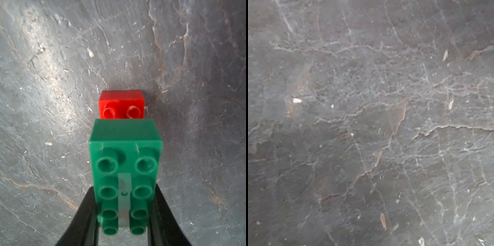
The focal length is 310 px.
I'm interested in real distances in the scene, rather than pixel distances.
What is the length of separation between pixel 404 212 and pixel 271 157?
0.256ft

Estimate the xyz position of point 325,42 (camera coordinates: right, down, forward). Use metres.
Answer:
(-0.025, -0.041, 0.185)

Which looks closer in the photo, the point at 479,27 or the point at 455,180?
the point at 455,180

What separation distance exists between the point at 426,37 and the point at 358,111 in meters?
0.064

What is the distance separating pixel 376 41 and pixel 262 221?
0.115 meters

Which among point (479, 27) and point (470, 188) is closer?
point (470, 188)

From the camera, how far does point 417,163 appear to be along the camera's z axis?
0.183 m

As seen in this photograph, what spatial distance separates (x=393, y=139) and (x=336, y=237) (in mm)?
61

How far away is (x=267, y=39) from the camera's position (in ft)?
0.580

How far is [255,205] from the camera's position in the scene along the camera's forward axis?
0.155m

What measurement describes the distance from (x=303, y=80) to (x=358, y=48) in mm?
38

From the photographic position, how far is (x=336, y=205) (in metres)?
0.165

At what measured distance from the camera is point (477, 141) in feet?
0.645

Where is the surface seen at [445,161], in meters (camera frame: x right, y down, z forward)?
(0.045, 0.023, 0.188)

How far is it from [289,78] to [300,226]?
0.075 m

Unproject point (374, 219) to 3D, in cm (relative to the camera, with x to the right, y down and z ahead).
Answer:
(0.2, 5.1, 16.9)

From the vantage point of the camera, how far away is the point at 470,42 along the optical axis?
0.211 m

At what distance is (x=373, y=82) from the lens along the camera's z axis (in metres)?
0.187

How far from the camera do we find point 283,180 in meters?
0.161

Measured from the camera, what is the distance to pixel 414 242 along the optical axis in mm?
171

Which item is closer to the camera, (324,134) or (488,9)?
(324,134)
